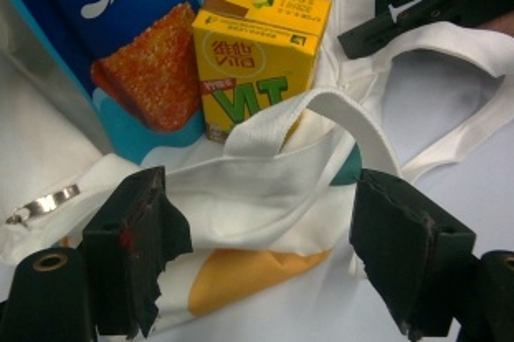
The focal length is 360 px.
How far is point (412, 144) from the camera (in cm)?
27.1
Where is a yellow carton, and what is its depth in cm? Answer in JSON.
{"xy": [258, 27], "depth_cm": 17.6}
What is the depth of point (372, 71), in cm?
26.0
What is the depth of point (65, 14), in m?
0.149
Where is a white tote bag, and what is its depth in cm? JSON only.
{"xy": [260, 202], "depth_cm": 17.9}
